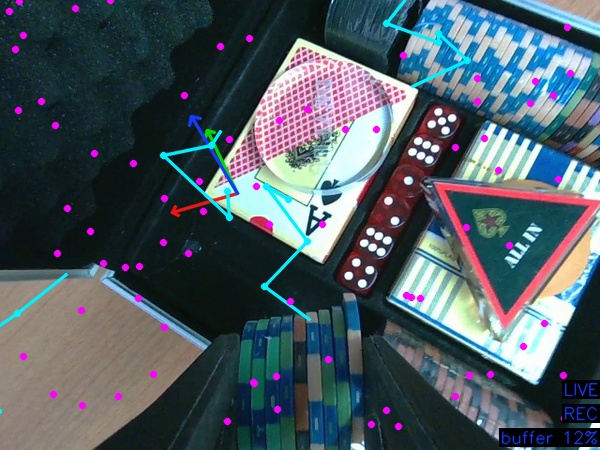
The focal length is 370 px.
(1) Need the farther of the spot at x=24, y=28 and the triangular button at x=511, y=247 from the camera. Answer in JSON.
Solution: {"estimate": "triangular button at x=511, y=247"}
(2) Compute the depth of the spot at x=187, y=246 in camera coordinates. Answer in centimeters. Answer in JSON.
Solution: {"estimate_cm": 19.2}
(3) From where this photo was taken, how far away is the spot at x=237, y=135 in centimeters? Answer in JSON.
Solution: {"estimate_cm": 17.6}
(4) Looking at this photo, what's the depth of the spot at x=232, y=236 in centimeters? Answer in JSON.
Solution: {"estimate_cm": 18.1}
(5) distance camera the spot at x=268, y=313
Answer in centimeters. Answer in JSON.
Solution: {"estimate_cm": 18.3}
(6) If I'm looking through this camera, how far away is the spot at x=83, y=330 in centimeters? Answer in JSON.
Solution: {"estimate_cm": 20.2}
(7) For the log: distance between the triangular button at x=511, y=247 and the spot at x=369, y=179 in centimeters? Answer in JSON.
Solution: {"estimate_cm": 6.4}
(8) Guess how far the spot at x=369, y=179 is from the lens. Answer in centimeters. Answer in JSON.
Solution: {"estimate_cm": 16.7}
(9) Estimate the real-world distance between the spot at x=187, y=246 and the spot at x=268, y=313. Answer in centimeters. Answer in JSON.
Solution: {"estimate_cm": 5.5}
